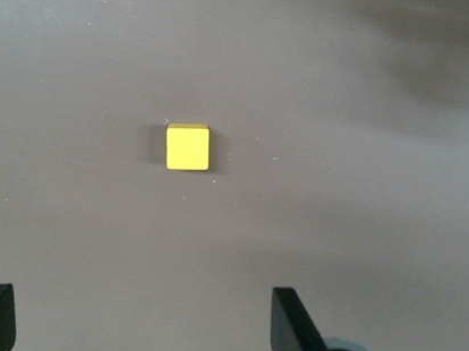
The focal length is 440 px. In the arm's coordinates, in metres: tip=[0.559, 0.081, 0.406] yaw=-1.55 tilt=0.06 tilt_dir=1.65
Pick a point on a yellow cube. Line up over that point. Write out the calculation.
Yellow cube: pixel (187, 139)
Where the gripper would land: (183, 152)
Error right in the picture ≈ 0.005 m
Error up in the picture ≈ 0.015 m
Picture right, in the arm's axes = (cos(yaw), sin(yaw)) = (cos(-1.55), sin(-1.55)) = (0.021, -1.000)
Picture up, in the arm's axes = (-sin(yaw), cos(yaw)) = (1.000, 0.021)
Move = error right × picture right + error up × picture up = 0.005 × (0.021, -1.000) + 0.015 × (1.000, 0.021) = (0.015, -0.005) m
Target = tip + move = (0.559, 0.081) + (0.015, -0.005) = (0.574, 0.076) m
Length of the move = √(0.015² + (-0.005)²) = 0.016 m
Lined up to begin with (within 0.02 m)? 0.016 < 0.02, so yes
